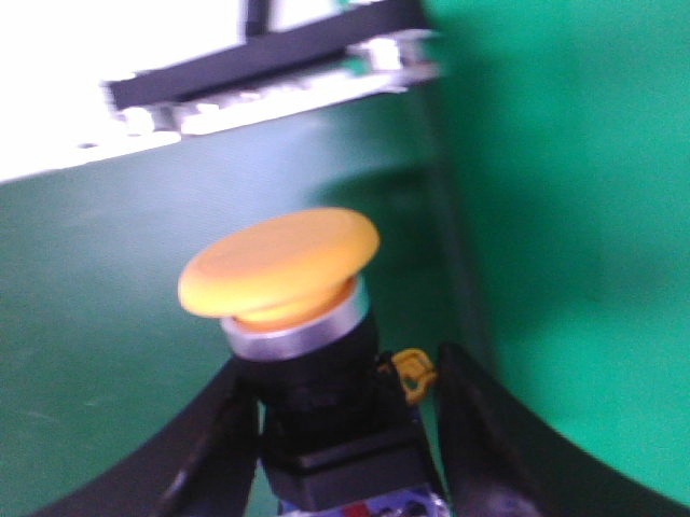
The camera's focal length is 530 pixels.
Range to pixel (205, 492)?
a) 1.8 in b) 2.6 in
b
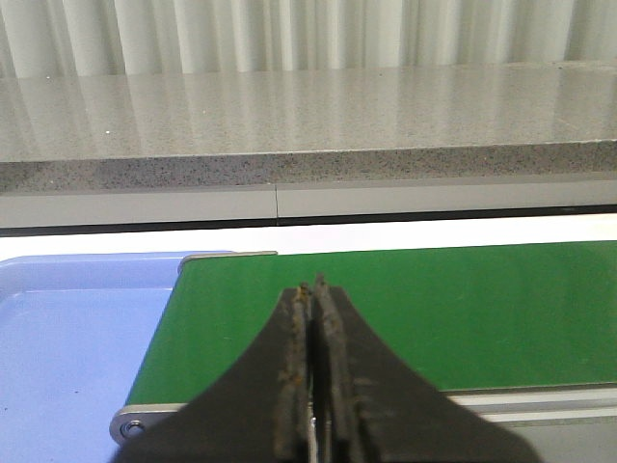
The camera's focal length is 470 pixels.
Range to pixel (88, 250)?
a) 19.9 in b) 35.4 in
a
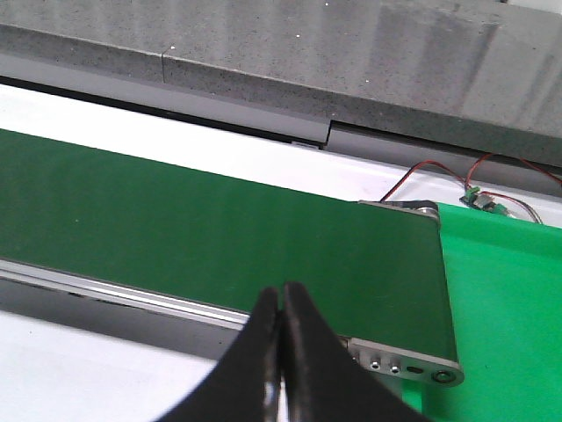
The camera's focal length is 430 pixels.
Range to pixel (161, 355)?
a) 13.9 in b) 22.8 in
a
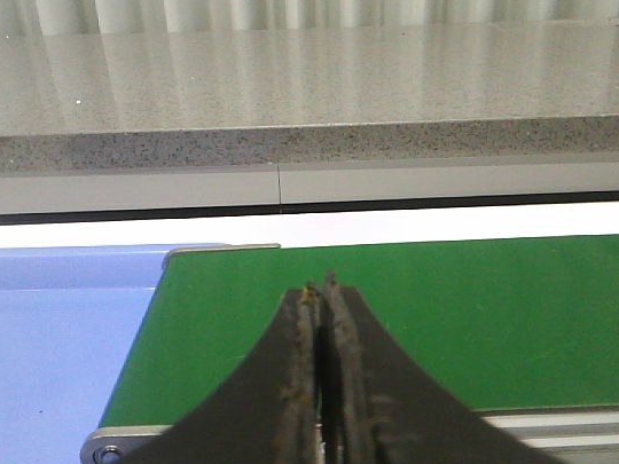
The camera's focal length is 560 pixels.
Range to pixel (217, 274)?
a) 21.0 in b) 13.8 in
b
